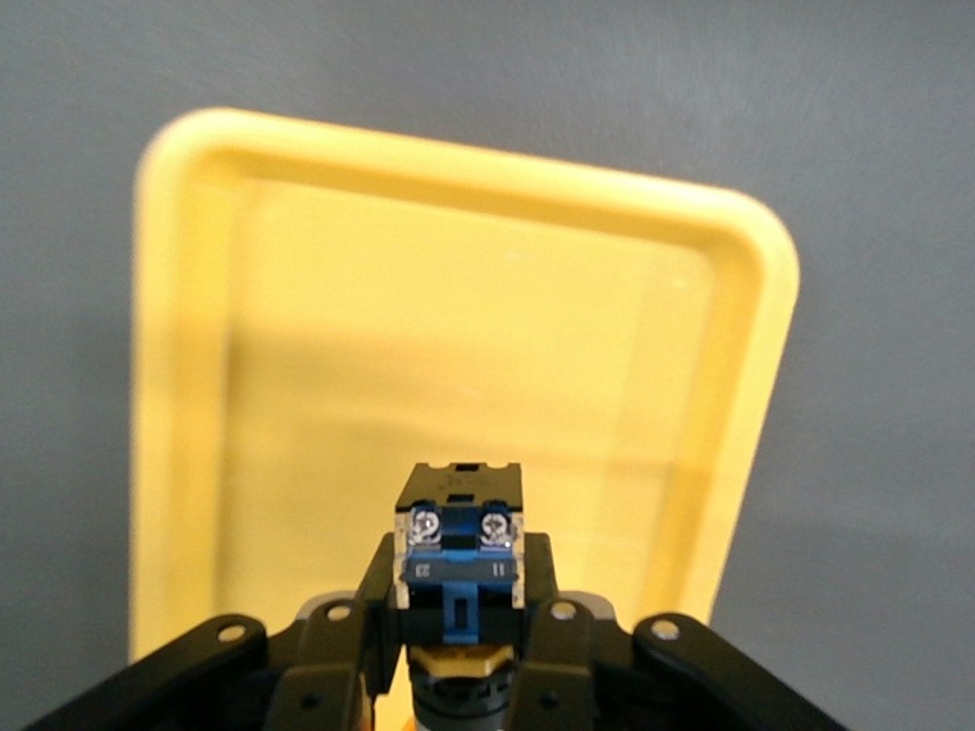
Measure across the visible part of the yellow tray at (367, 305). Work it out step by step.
Physical size ≈ 26.4 cm
Opposite edges: (134, 382), (770, 391)
Size in pixels = √((770 - 134)² + (391 - 382)²) = 636 px
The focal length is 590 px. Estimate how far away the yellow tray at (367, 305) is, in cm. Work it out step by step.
Distance = focal length × physical size / size in pixels = 590 × 26.4 / 636 = 24.5 cm
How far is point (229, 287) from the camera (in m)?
0.264
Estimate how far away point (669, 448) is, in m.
0.273
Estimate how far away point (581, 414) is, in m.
0.271
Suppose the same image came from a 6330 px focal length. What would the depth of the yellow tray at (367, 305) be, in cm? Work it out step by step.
Distance = focal length × physical size / size in pixels = 6330 × 26.4 / 636 = 262.8 cm
